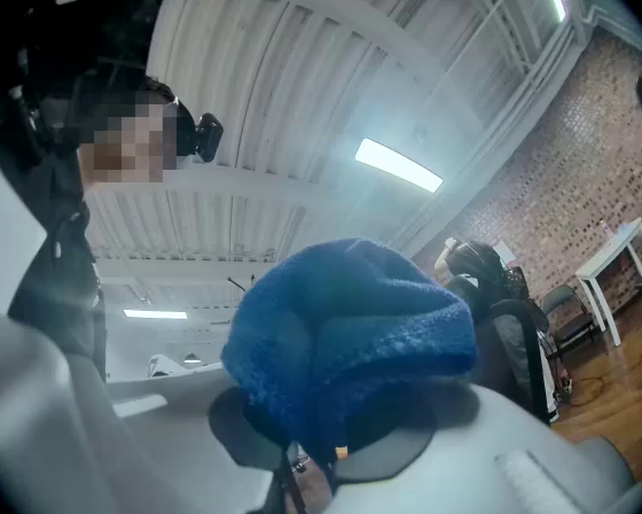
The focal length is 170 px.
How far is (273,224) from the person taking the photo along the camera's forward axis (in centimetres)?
237.4

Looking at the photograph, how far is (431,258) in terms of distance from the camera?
2505 mm

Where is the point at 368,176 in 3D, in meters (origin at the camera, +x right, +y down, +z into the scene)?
(0.603, -1.045, 2.079)

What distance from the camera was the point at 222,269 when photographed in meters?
2.610

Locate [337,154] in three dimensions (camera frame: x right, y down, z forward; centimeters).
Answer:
(17.6, -113.6, 176.4)

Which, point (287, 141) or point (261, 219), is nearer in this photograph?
point (287, 141)

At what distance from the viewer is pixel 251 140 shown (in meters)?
1.436

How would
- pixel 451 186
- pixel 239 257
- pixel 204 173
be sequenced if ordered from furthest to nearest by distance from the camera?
pixel 239 257
pixel 451 186
pixel 204 173

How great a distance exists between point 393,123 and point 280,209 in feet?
5.559

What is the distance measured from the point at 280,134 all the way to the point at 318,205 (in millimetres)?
852

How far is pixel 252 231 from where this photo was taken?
7.766 ft

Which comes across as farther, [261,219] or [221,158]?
[261,219]

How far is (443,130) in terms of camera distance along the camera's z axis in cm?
163.8

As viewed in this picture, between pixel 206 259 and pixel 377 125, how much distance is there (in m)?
2.997

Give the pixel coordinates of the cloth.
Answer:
[347, 332]

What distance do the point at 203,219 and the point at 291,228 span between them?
120.8cm

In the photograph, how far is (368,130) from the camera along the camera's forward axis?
1.587 meters

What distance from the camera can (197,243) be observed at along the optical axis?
2228 mm
